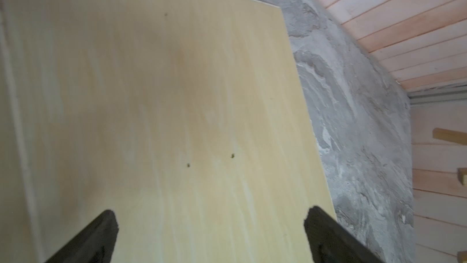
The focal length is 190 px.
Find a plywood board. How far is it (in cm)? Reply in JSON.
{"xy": [165, 131], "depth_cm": 14.5}
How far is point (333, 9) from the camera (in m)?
0.402
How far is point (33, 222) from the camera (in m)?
0.097
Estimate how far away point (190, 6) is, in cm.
18.5
